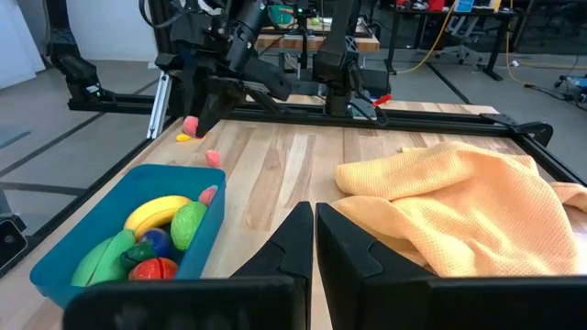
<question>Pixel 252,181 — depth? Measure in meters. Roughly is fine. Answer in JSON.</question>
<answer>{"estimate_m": 0.48}</answer>
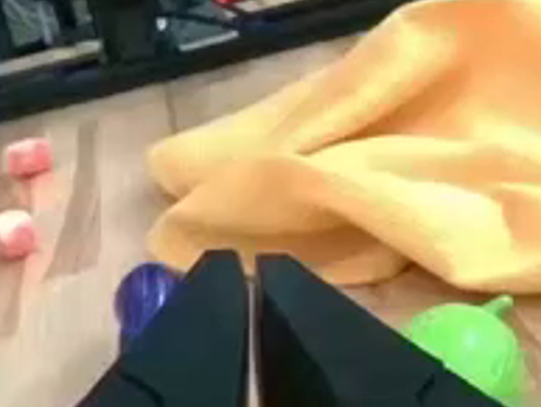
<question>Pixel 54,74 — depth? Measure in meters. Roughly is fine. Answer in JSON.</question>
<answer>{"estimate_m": 0.76}</answer>
